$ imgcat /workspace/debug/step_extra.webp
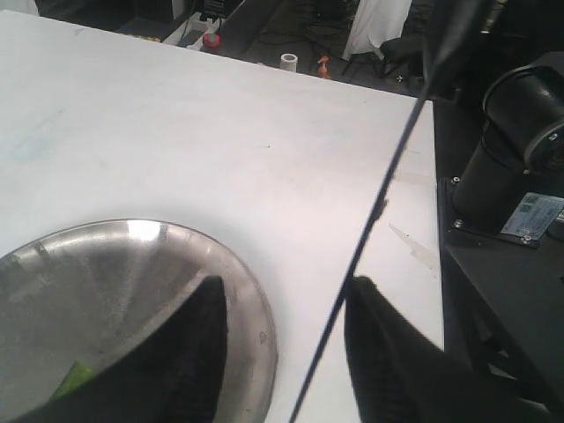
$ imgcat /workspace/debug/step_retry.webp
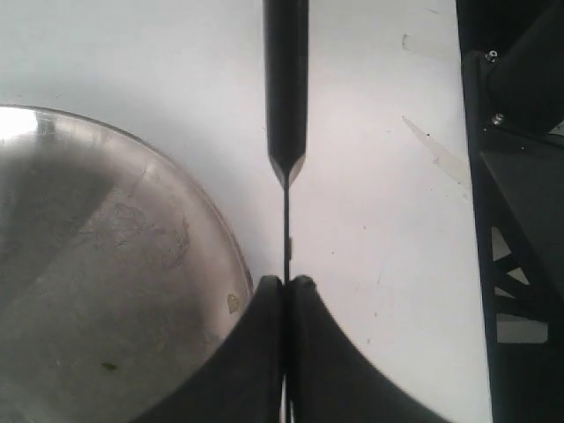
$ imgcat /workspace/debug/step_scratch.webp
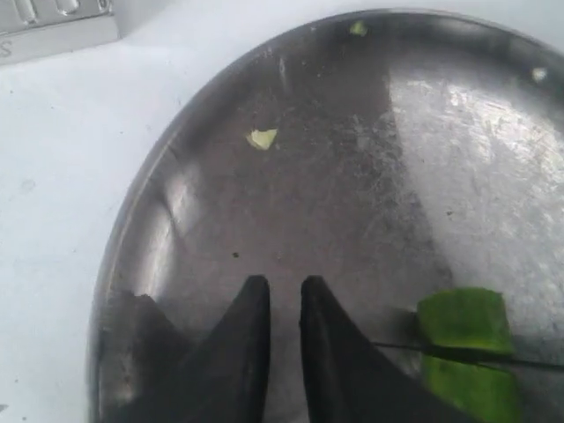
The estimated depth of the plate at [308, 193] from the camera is 167 millimeters.
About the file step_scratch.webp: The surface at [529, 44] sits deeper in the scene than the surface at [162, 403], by 144 millimeters.
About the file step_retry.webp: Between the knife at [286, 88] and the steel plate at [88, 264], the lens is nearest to the knife.
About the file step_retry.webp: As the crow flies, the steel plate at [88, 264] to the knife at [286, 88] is 168 millimeters.
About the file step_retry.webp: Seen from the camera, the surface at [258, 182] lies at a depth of 276 millimeters.
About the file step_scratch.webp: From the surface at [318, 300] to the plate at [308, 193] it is 70 millimeters.
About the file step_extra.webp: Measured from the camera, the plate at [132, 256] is 404 millimeters away.
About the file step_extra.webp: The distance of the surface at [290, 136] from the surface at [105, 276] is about 297 millimeters.
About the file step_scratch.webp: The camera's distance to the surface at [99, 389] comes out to 122 millimeters.
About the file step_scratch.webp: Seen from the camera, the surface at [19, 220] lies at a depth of 142 millimeters.
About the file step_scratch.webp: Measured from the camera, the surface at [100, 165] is 154 millimeters away.
